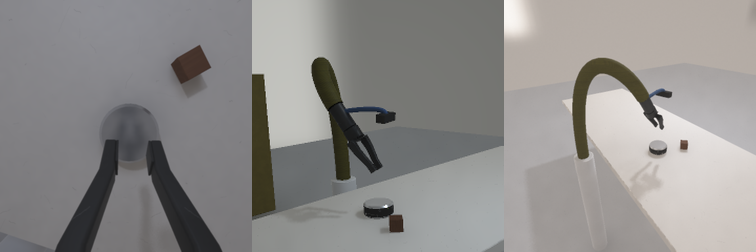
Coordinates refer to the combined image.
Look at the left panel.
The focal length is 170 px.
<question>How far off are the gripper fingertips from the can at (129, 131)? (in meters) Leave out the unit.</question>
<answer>0.094</answer>
